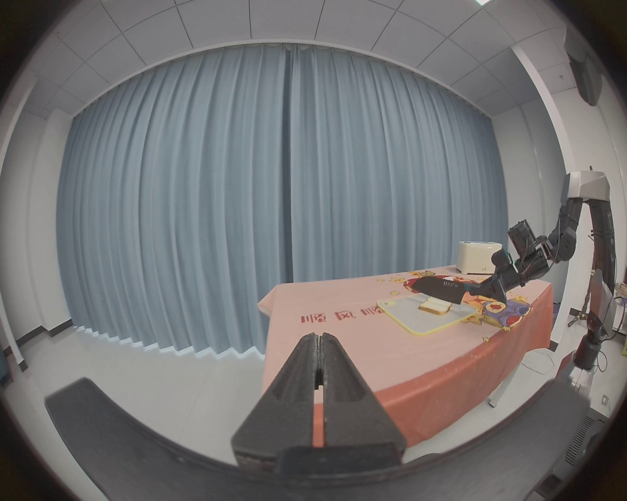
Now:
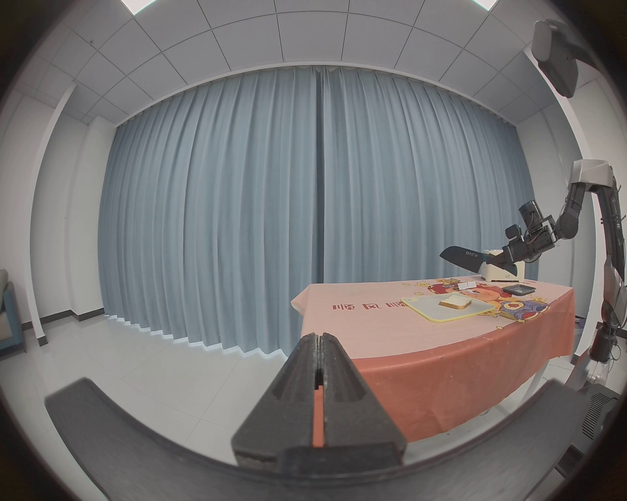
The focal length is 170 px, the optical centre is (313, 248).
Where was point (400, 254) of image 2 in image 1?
[372, 244]
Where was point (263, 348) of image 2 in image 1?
[236, 348]
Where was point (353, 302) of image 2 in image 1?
[324, 310]
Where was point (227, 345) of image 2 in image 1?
[198, 347]
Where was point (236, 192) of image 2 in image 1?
[194, 182]
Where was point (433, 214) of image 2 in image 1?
[405, 203]
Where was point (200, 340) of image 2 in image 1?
[171, 345]
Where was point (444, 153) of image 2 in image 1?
[417, 141]
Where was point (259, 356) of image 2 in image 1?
[233, 356]
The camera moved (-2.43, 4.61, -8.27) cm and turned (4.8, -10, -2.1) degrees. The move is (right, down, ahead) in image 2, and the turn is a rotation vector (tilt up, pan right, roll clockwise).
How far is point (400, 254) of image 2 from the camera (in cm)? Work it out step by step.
Same point in image 1: (372, 244)
Lens distortion: too large to triangulate
Depth by eye ≈ 127.5 cm
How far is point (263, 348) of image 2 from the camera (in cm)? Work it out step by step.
Same point in image 1: (236, 348)
Lens distortion: too large to triangulate
Depth by eye ≈ 133.1 cm
